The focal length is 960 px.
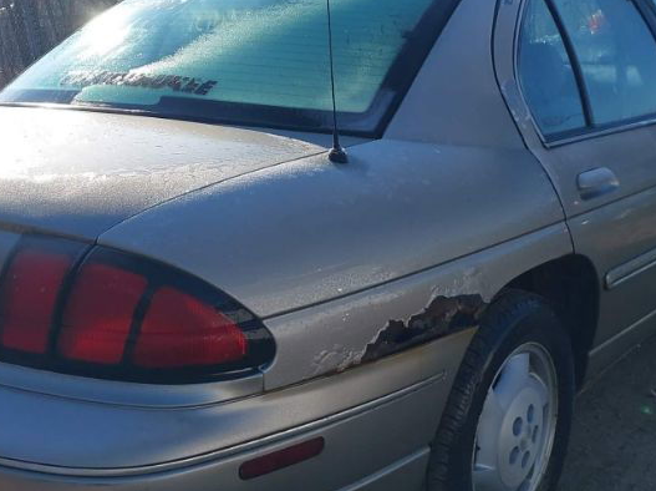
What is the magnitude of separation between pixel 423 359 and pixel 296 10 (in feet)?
3.82

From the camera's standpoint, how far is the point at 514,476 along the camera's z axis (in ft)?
8.72

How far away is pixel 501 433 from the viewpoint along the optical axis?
8.38 ft

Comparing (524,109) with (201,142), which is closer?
(201,142)

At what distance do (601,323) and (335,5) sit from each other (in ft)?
4.11

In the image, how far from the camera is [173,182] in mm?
1933

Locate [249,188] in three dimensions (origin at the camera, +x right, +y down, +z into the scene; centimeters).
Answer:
(-16, -11, 195)

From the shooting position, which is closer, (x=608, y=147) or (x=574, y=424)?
(x=608, y=147)

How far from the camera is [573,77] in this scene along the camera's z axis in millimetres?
2978

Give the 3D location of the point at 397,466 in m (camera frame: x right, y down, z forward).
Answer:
(0.16, 0.50, 2.18)

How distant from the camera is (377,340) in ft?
6.67

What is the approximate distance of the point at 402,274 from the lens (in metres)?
2.09

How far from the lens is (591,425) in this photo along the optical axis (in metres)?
3.58

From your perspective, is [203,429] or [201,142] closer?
[203,429]

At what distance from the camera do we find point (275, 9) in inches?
112

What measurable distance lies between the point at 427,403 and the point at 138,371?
0.74 m

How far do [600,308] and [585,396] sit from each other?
101 centimetres

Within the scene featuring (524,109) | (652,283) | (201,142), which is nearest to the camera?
(201,142)

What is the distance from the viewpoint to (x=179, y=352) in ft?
5.76

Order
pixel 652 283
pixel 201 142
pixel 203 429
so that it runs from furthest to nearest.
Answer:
1. pixel 652 283
2. pixel 201 142
3. pixel 203 429

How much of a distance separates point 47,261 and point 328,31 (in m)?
1.16

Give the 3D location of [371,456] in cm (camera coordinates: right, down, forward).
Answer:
(9, 46, 208)

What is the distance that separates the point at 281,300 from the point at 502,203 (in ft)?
2.67
